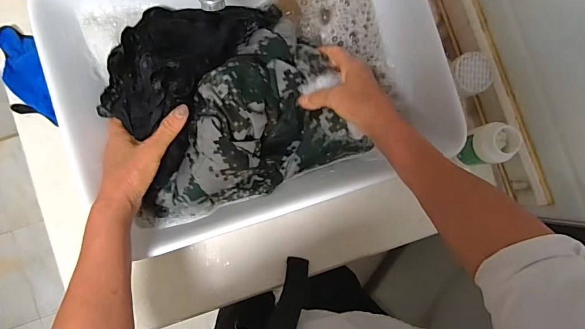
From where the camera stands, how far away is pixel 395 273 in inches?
48.35

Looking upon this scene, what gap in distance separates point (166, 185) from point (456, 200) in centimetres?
33.7

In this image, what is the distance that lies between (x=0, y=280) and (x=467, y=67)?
4.848 feet

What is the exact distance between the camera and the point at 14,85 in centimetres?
59.1

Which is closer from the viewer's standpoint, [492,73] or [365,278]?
[492,73]

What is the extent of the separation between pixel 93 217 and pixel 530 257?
41.2cm

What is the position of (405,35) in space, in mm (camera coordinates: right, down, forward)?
(154, -175, 542)

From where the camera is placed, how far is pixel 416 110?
0.554 metres

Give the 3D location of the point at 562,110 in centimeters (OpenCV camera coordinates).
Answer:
(34.2, -6.8, 50.4)

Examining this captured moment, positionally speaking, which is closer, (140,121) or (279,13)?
(140,121)

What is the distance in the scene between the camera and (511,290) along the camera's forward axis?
347mm

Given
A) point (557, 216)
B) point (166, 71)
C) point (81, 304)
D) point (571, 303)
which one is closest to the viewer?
point (571, 303)

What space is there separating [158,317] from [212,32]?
40.9 centimetres

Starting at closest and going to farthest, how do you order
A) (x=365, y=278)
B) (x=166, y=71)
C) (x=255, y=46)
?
(x=166, y=71) < (x=255, y=46) < (x=365, y=278)

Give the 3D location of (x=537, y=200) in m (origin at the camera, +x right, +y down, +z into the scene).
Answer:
(0.359, 0.052, 0.583)

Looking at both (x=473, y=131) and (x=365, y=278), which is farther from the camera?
(x=365, y=278)

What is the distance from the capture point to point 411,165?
16.94 inches

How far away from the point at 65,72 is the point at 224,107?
207 mm

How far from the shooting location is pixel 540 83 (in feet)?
1.714

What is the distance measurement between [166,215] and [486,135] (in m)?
0.434

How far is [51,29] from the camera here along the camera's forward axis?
48.6 centimetres

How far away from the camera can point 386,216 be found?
1.990 ft

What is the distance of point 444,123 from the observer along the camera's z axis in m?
0.516
